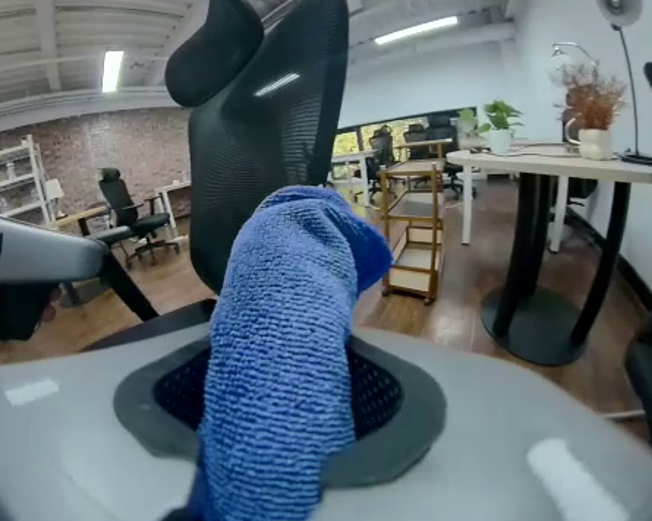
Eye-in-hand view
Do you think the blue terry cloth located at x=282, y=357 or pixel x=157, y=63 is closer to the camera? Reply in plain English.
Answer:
The blue terry cloth located at x=282, y=357 is closest.
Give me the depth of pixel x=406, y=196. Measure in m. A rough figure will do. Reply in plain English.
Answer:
Approximately 1.4 metres.
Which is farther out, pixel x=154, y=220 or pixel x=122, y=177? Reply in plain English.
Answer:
Pixel x=122, y=177, I'd say.
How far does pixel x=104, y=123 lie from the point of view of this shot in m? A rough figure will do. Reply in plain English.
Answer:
It's about 2.1 metres away.
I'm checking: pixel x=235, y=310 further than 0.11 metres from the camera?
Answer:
No
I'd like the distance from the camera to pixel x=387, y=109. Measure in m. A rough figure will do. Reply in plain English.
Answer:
3.8 metres, roughly.
